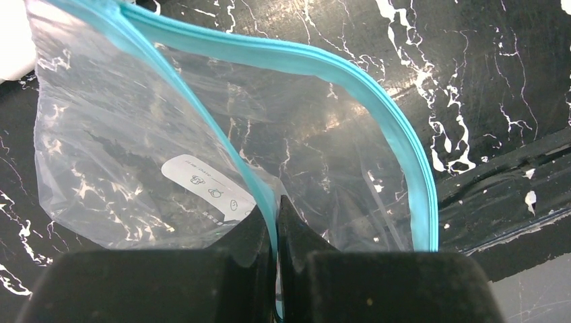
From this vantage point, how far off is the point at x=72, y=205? approx. 290 mm
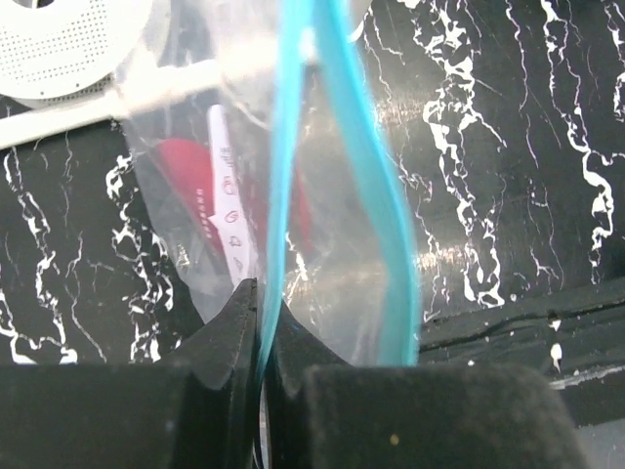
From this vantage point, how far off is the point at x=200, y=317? approx. 414 mm
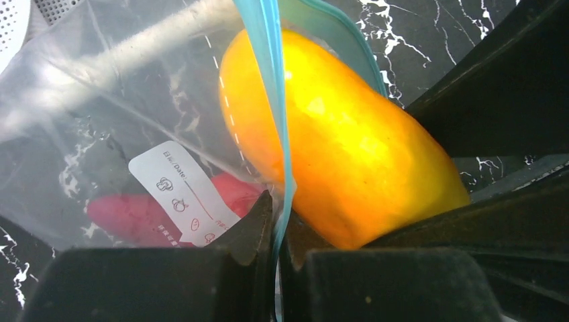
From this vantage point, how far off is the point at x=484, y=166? approx. 326 mm
